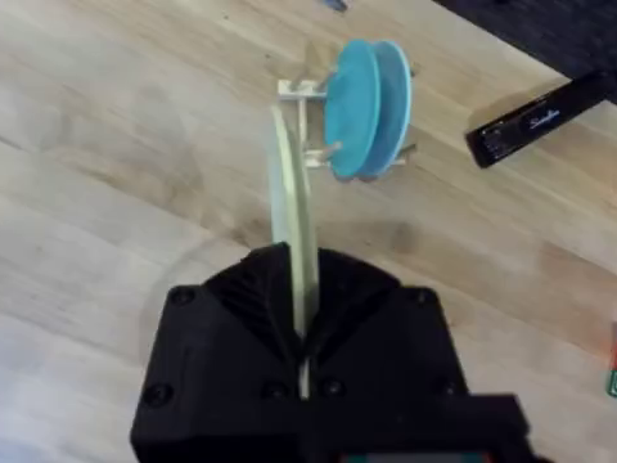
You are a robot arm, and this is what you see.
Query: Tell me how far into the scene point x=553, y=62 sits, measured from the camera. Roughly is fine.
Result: 1.55 m.
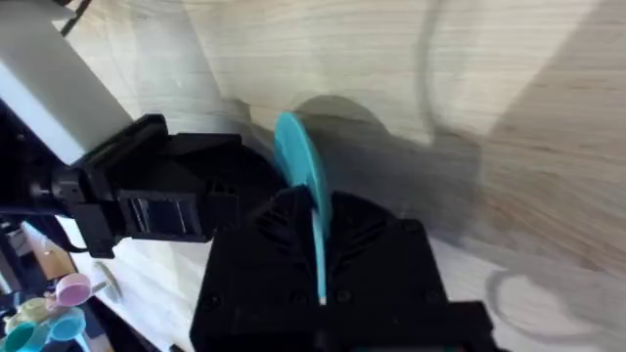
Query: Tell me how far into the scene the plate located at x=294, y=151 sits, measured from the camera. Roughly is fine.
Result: 0.21 m.
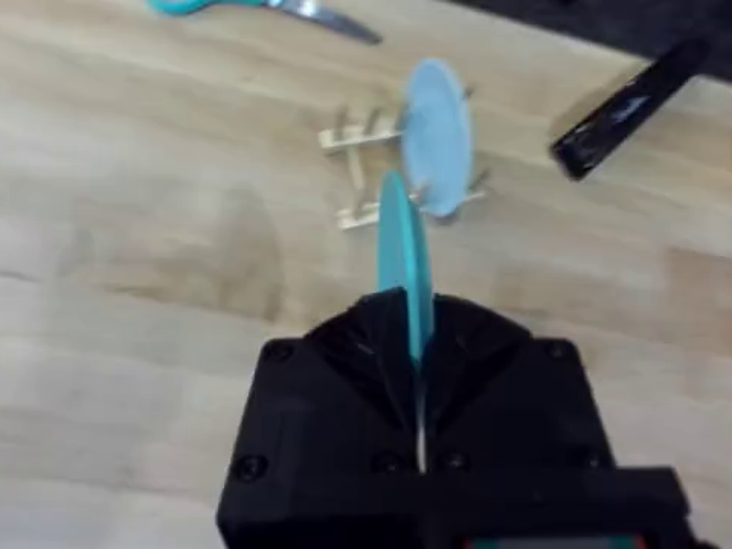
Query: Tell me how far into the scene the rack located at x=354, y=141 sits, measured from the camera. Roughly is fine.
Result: 0.46 m.
